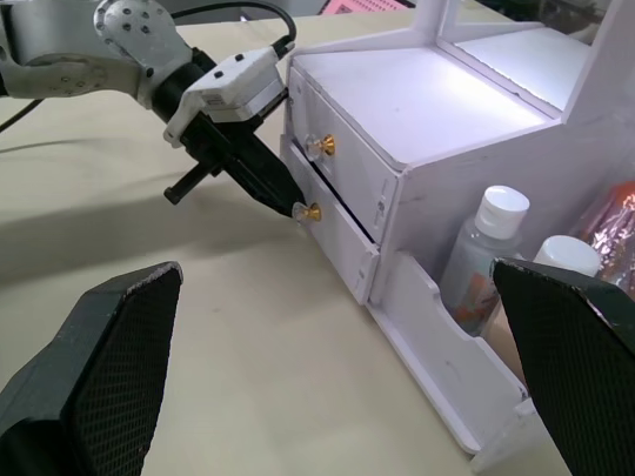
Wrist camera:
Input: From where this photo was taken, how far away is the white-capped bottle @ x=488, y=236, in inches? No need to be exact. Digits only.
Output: 10
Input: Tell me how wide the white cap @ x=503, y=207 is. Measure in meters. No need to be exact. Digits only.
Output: 0.02
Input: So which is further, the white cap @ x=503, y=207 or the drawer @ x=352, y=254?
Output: drawer
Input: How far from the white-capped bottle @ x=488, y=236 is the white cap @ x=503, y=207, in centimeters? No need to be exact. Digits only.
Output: 2
